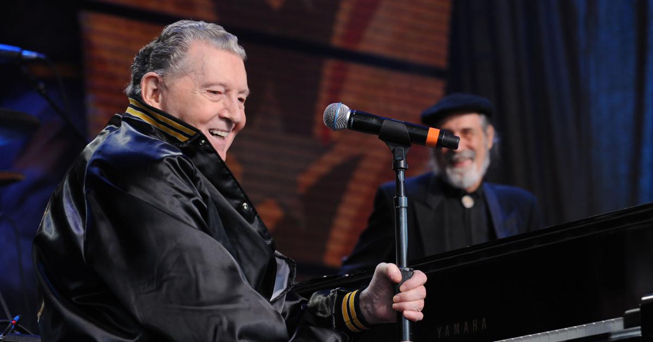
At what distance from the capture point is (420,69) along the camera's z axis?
38.6 feet

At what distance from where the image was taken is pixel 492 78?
1148 cm

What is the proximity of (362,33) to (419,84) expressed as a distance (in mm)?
734

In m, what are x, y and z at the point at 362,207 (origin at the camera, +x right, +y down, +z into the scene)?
(0.27, 0.28, 11.17)

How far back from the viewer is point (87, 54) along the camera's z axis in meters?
9.26

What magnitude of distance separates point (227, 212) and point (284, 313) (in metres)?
0.45

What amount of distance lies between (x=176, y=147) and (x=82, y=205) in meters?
0.33

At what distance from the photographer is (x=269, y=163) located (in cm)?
1053

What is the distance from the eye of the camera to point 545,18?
11.0m

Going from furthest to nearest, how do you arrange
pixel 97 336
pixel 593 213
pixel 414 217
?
pixel 593 213
pixel 414 217
pixel 97 336

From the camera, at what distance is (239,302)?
3463mm

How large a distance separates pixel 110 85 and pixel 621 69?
353 cm

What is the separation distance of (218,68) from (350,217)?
665cm

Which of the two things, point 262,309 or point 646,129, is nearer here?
point 262,309

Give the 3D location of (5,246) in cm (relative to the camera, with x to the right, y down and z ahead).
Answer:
(-181, 43, 826)

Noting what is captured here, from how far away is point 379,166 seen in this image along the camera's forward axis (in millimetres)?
11320

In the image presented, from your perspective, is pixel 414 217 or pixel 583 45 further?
pixel 583 45

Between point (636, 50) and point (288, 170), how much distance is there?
2.62 meters

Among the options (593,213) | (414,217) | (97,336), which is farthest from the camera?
(593,213)

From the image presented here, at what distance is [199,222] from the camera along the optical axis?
12.0 feet

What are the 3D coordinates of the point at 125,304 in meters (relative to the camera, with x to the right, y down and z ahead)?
(-0.47, 0.31, 3.42)

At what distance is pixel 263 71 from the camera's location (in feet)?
34.4

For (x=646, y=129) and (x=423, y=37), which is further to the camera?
(x=423, y=37)
